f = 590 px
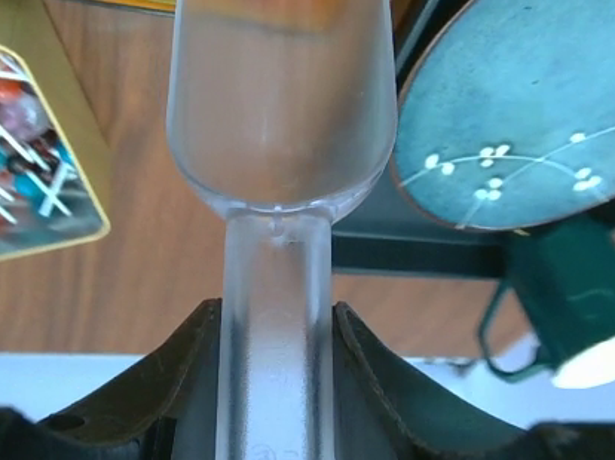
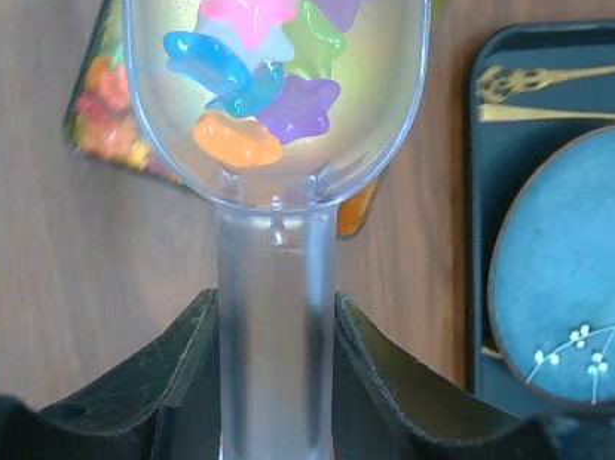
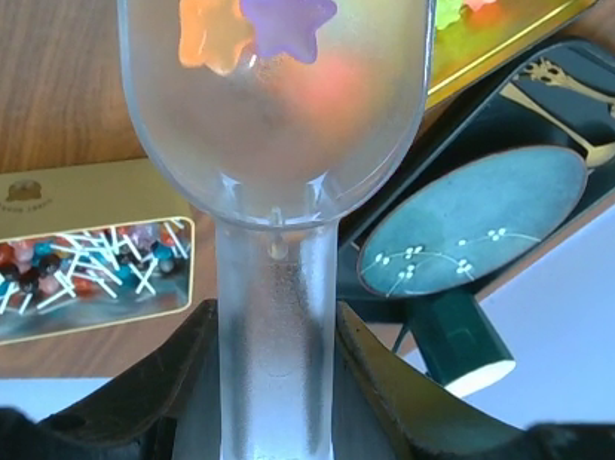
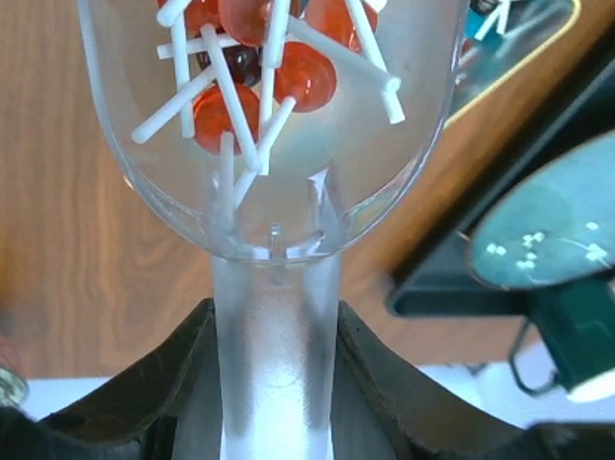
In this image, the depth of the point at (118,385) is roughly nine centimetres.
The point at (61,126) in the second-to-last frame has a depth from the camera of thirty-two centimetres.
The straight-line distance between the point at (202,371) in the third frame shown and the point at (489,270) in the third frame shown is fifty-five centimetres.
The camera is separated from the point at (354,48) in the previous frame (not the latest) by eleven centimetres.
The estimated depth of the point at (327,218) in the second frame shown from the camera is twelve centimetres.
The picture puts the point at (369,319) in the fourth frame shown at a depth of fifty-eight centimetres.
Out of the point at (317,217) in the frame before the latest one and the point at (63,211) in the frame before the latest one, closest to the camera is the point at (317,217) in the frame before the latest one.
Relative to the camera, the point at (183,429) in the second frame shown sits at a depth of seven centimetres.
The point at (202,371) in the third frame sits nine centimetres from the camera.
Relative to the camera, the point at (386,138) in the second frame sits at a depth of twelve centimetres.
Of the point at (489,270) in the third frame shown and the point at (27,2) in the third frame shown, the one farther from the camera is the point at (489,270) in the third frame shown.
